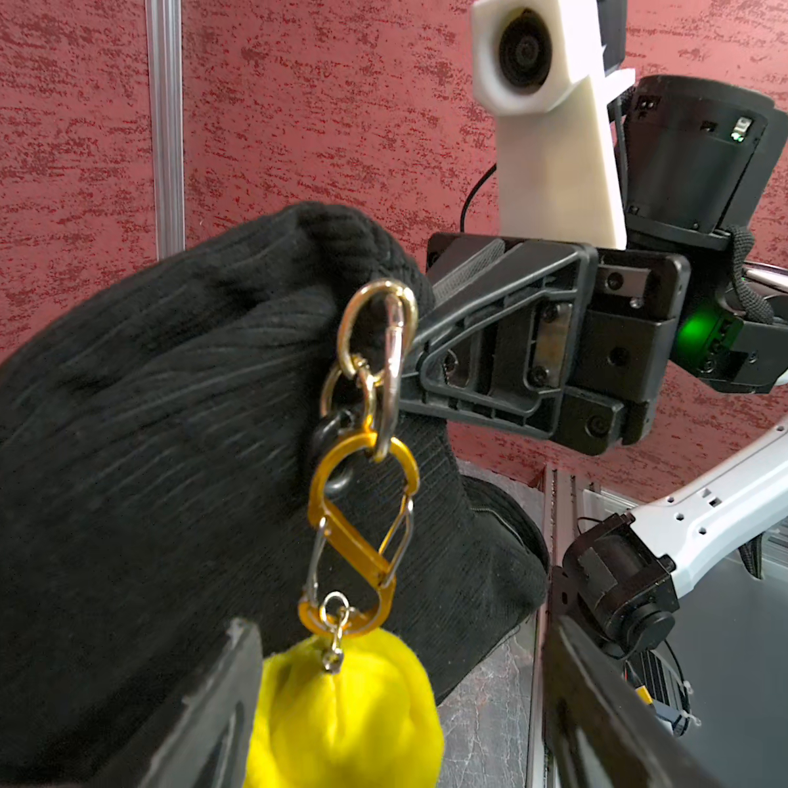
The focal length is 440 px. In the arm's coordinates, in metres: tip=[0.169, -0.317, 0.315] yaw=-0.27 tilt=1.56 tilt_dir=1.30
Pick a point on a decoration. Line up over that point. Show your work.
Decoration: pixel (345, 710)
Where the gripper would land: (387, 683)
Gap right in the image ≈ -0.009 m
Gap up in the image ≈ -0.006 m
Image right, in the arm's axes = (cos(yaw), sin(yaw)) = (cos(-0.27), sin(-0.27)) = (0.964, -0.267)
Image up, in the arm's axes = (-sin(yaw), cos(yaw)) = (0.267, 0.964)
Move = gap right × image right + gap up × image up = -0.009 × (0.964, -0.267) + (-0.006) × (0.267, 0.964) = (-0.010, -0.003) m
New position = tip + move = (0.169, -0.317) + (-0.010, -0.003) = (0.159, -0.320) m
Distance to move = √((-0.010)² + (-0.003)²) = 0.010 m
Lined up to begin with (within 0.02 m)? 0.010 < 0.02, so yes
